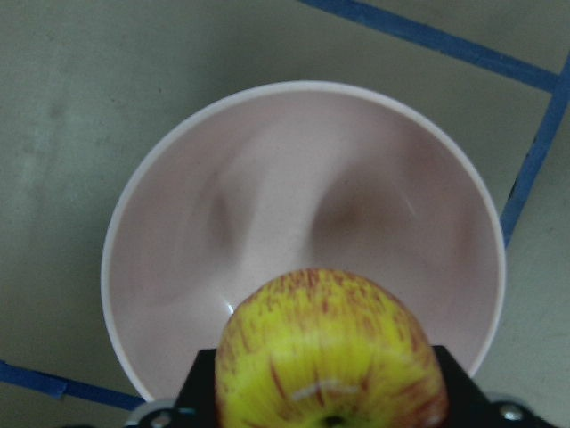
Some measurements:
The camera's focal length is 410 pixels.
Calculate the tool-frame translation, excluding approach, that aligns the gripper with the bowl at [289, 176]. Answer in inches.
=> left by 0.4 inches, then up by 2.8 inches
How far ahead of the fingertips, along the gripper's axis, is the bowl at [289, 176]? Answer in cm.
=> 5.9 centimetres
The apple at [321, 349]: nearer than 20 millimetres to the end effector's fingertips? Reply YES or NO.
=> NO
